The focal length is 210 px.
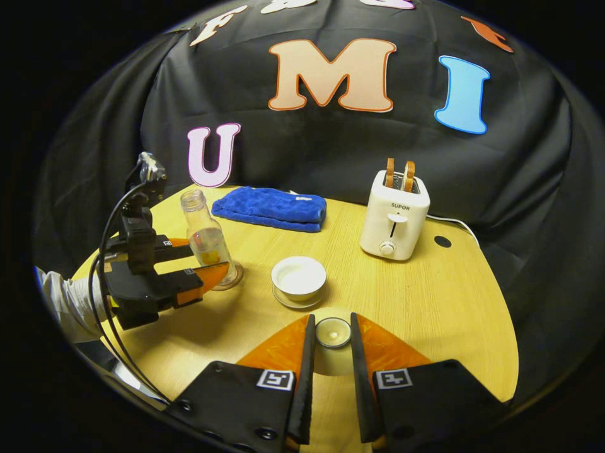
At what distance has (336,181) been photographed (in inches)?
25.55

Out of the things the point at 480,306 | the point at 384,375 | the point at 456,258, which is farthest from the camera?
the point at 456,258

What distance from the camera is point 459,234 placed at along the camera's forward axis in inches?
19.11

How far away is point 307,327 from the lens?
12.2cm

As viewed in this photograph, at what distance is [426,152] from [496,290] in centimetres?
45.9

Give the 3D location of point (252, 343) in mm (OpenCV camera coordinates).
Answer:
(-83, 193, 249)

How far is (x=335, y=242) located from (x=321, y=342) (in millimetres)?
375

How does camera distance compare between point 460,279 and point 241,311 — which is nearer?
point 241,311

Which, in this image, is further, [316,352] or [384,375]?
[316,352]

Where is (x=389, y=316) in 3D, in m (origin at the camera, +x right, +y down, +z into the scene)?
(0.140, 0.170, 0.283)

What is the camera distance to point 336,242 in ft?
1.580

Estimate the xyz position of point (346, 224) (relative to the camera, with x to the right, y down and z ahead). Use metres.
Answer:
(0.123, -0.005, 0.554)

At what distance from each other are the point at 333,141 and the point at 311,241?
14.09 inches

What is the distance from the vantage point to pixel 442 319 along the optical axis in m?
0.253

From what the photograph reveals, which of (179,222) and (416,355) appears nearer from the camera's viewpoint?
(416,355)

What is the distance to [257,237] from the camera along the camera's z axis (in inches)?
19.62

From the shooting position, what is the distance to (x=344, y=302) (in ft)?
1.046

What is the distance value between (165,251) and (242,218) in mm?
302

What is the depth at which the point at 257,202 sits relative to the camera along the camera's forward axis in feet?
1.965

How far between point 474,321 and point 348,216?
0.466m

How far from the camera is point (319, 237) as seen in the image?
1.646 ft

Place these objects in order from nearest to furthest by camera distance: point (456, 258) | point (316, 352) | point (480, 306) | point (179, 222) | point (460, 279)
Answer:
point (316, 352) < point (480, 306) < point (460, 279) < point (456, 258) < point (179, 222)
